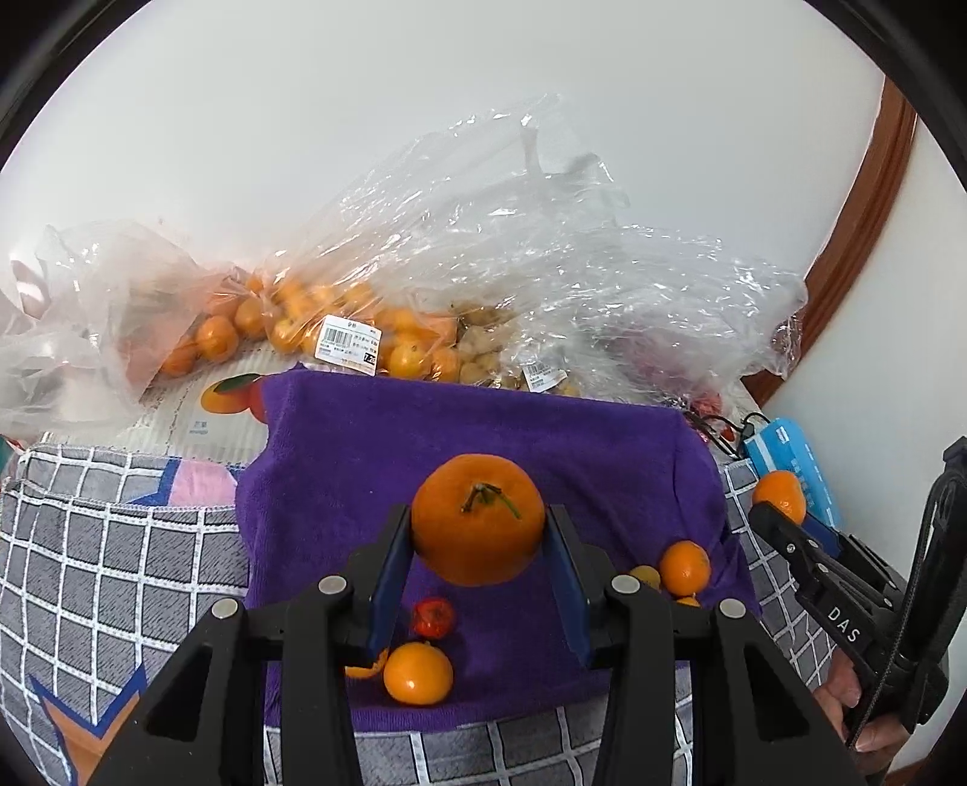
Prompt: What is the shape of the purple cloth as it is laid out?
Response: Roughly rectangular

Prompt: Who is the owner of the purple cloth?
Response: The photo cannot show that.

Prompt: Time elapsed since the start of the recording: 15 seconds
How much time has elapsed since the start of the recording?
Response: 15 seconds

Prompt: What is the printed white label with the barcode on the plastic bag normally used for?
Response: It is normally used to identify a product and allow it to be scanned for sale.

Prompt: I'd like to know the width of the mandarin at (x=478, y=519). [millimeters]
Response: The width of the mandarin at (x=478, y=519) is 40mm.

Prompt: what depth is the mandarin at (x=478, y=519) at
[millimeters]
Response: The camera sees the mandarin at (x=478, y=519) at a depth of 100mm.

